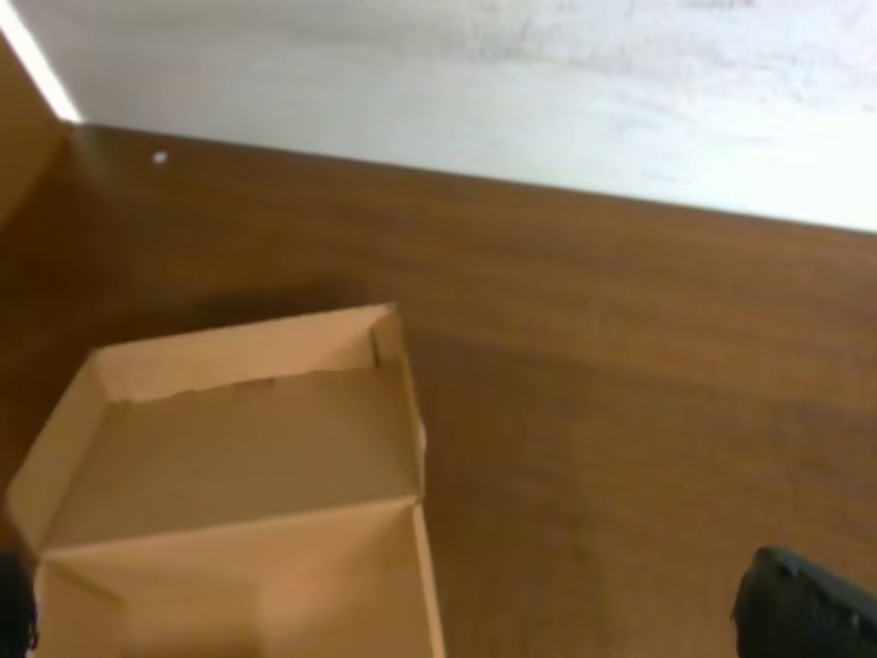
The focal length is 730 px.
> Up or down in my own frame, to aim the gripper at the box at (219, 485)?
down
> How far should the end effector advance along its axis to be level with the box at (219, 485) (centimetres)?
about 24.4 cm
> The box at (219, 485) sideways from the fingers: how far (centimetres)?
left 9.5 cm
